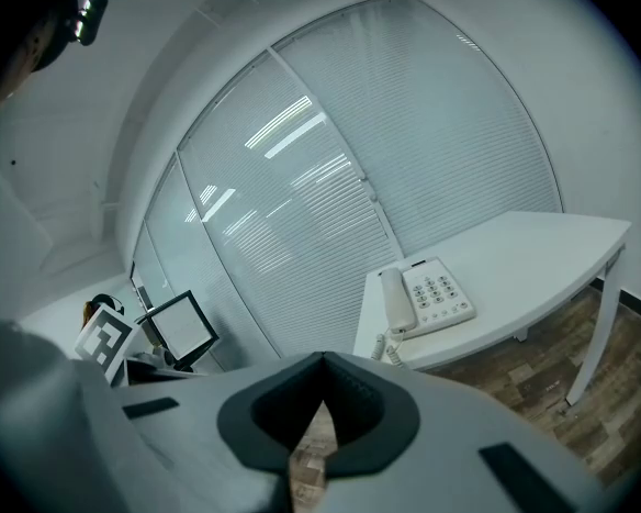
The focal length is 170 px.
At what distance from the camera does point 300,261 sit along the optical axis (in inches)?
37.33

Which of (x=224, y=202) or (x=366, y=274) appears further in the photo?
(x=224, y=202)

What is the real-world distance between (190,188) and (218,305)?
1.020 meters

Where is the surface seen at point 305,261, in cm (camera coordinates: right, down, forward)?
(-8.4, 3.1, 93.7)

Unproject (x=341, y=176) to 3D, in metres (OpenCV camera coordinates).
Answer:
(0.103, -0.393, 0.770)

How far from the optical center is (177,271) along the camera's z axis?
1422 mm

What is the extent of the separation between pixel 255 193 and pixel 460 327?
3.540 feet

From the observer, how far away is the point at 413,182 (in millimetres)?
676

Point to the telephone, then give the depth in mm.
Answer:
(427,293), 300 mm

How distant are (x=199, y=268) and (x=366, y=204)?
4.622ft

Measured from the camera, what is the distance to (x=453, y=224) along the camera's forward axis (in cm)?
65.1

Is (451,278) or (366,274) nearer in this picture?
(451,278)

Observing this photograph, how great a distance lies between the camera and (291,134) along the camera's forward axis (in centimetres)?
78.9

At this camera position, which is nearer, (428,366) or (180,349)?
(428,366)

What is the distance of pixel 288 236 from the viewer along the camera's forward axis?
935 mm

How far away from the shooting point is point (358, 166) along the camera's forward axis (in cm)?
72.1

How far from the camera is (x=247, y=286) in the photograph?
3.692ft

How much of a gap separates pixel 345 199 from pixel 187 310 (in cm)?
140.2
